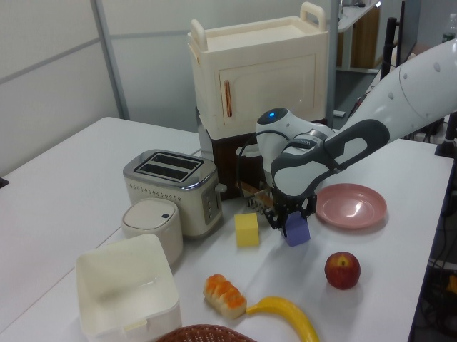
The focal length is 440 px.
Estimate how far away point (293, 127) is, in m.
0.90
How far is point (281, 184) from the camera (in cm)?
85.1
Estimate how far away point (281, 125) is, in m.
0.90
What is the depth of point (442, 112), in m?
0.68
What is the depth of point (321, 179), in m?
0.81
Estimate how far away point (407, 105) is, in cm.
69.0
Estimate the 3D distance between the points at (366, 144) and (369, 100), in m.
0.08
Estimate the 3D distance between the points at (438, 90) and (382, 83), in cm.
9.9
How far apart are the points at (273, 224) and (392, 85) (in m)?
0.49
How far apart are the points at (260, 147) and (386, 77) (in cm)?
31.5
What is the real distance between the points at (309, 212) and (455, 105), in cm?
50.9
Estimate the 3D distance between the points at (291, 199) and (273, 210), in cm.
6.6
